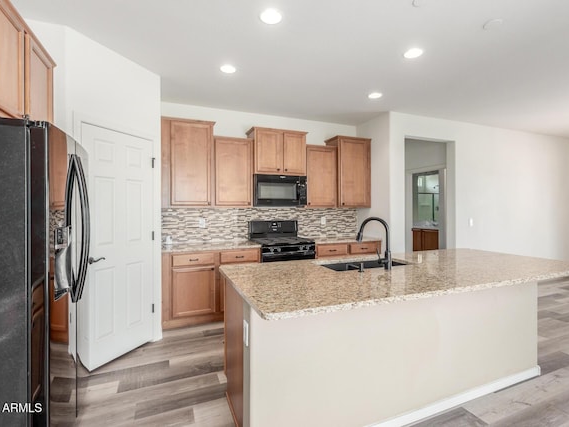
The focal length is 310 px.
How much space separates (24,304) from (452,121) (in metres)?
5.30

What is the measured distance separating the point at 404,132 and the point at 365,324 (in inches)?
134

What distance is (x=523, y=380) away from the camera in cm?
226

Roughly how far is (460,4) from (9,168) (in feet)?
8.85

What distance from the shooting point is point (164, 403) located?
6.86 feet

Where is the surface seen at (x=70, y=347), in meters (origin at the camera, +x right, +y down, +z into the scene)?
(-1.24, 0.78, 1.81)

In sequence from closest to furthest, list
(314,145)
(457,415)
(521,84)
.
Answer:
(457,415) < (521,84) < (314,145)

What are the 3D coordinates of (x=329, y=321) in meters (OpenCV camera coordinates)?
(0.24, 0.58, 1.64)

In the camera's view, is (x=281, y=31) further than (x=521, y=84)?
No

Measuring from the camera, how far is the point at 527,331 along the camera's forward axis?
7.53ft

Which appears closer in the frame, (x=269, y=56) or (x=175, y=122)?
(x=269, y=56)

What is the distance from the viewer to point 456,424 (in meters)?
1.83

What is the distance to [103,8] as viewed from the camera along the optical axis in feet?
6.93

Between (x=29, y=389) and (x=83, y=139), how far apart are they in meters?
1.80

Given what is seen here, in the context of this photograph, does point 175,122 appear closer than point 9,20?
No

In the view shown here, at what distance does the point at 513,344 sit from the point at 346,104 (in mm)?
3092

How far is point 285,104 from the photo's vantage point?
13.1 feet

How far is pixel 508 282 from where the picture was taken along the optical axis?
1.66m

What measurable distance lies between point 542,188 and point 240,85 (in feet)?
18.8

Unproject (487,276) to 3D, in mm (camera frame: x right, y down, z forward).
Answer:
(1191, 369, 1770)

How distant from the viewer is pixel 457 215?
4.71 m

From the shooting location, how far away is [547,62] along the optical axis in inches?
109

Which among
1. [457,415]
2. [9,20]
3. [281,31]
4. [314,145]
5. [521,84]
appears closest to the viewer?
[9,20]
